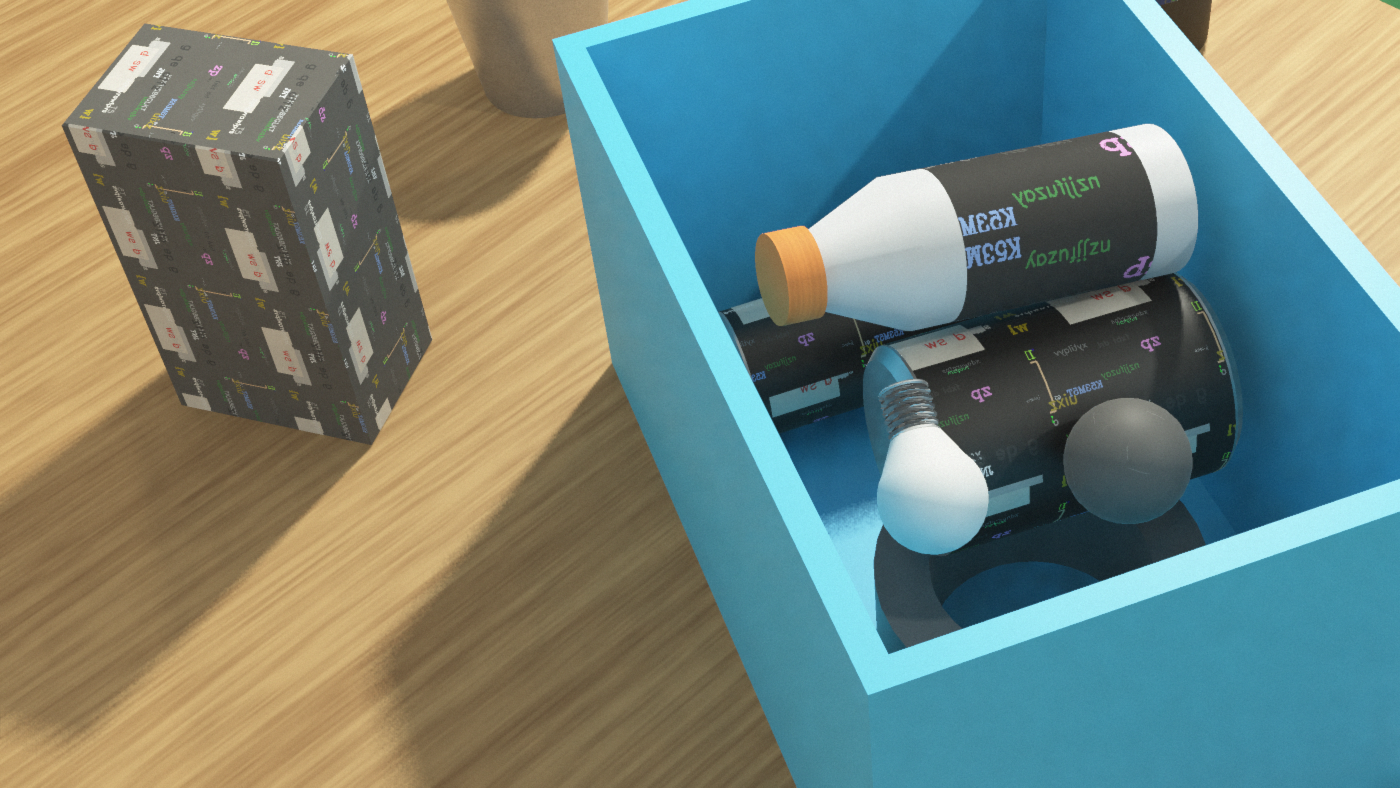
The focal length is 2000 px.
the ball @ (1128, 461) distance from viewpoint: 61.0 cm
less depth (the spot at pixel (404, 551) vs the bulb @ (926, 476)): the bulb @ (926, 476)
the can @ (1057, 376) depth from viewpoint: 64.6 cm
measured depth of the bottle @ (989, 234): 62.6 cm
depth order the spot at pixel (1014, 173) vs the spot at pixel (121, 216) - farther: the spot at pixel (121, 216)
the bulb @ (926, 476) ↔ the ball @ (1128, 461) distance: 6.2 cm
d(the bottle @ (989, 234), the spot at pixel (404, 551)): 28.1 cm
